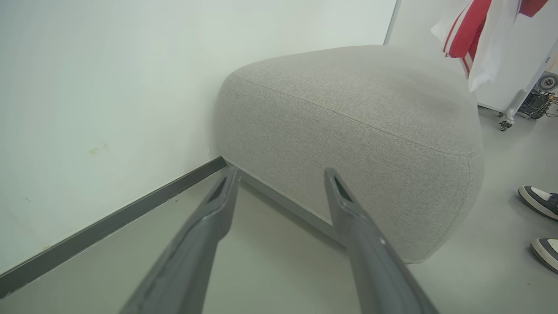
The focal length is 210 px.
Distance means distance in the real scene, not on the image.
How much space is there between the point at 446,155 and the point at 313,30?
28.10 inches

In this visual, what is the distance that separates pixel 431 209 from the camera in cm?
31.6

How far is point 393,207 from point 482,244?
1.691 feet

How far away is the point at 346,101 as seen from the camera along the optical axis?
37.2cm

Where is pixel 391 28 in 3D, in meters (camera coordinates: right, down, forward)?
(0.781, -0.986, 1.447)

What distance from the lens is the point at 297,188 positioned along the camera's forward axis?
1.478 feet

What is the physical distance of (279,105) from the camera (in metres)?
0.411

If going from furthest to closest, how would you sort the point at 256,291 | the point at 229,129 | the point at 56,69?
the point at 229,129
the point at 256,291
the point at 56,69

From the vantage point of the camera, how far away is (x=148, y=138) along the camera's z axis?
476 mm

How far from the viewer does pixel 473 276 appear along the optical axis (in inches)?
20.21

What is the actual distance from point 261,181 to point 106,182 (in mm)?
337

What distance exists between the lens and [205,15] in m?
0.454

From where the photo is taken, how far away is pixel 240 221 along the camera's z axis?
56.5 centimetres

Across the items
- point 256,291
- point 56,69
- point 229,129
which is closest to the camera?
point 56,69

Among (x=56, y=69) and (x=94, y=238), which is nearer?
(x=56, y=69)

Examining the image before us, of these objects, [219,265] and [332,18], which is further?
[332,18]

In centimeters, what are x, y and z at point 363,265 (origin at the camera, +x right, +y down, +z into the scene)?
(3.1, 3.7, 7.8)

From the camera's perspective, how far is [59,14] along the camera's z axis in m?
0.280

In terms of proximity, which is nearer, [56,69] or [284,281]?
[56,69]

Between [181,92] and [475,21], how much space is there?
56.9 cm

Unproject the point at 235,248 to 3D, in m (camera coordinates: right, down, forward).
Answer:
(-0.107, 0.194, 0.505)

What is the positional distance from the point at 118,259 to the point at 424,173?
619mm

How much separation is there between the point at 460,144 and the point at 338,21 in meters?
0.865
